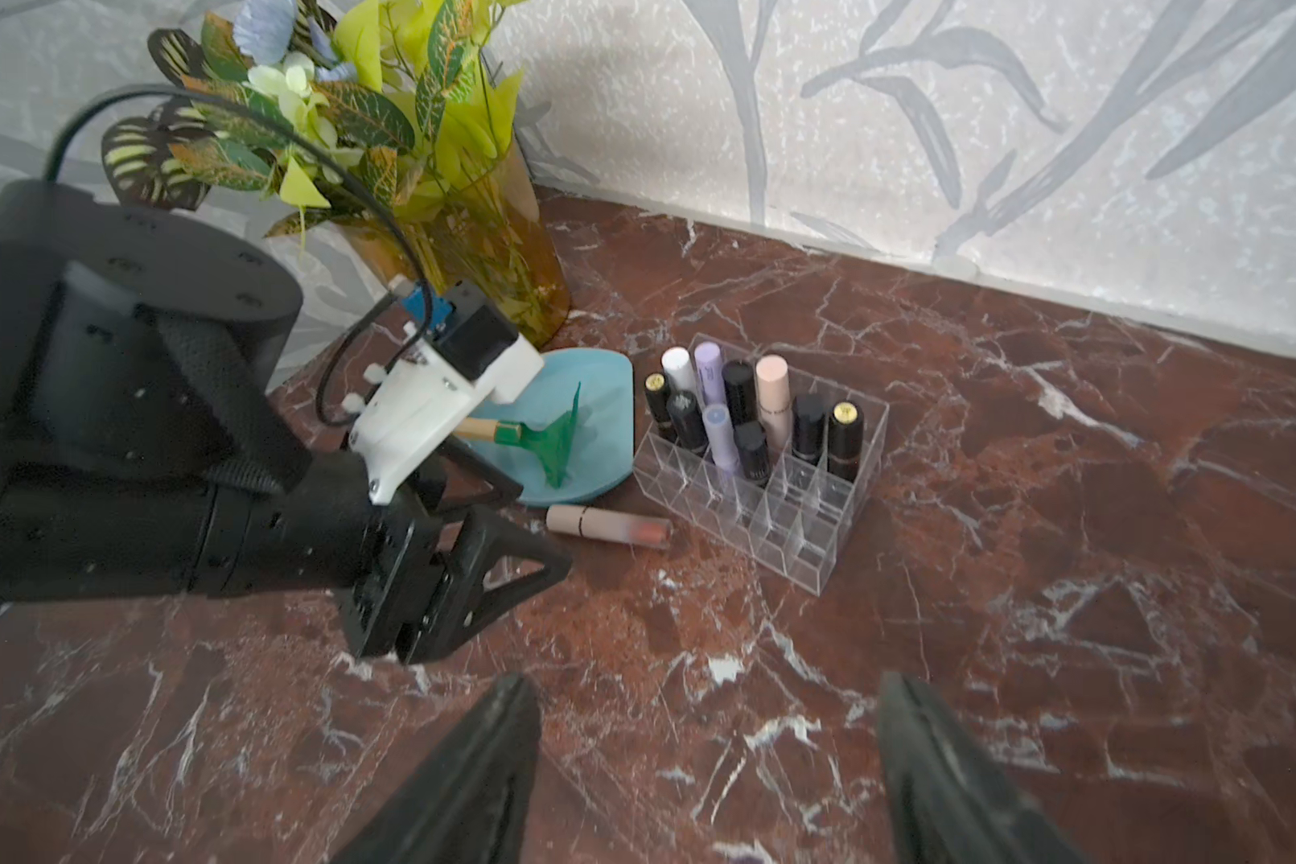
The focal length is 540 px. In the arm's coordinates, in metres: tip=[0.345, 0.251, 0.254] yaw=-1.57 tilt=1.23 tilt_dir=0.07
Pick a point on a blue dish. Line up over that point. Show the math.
Blue dish: at (606, 423)
Where the gripper would land: (797, 851)
Offset right in the picture ≈ -0.132 m
Offset up in the picture ≈ 0.262 m
Picture right, in the arm's axes = (cos(yaw), sin(yaw)) = (cos(-1.57), sin(-1.57)) = (0.001, -1.000)
Picture up, in the arm's axes = (-sin(yaw), cos(yaw)) = (1.000, 0.001)
Move = offset right × picture right + offset up × picture up = -0.132 × (0.001, -1.000) + 0.262 × (1.000, 0.001) = (0.262, 0.132) m
New position = tip + move = (0.345, 0.251) + (0.262, 0.132) = (0.607, 0.383) m
Distance to move = √(0.262² + 0.132²) = 0.293 m
Lined up before moving (within 0.02 m)? 0.293 ≥ 0.02, so no
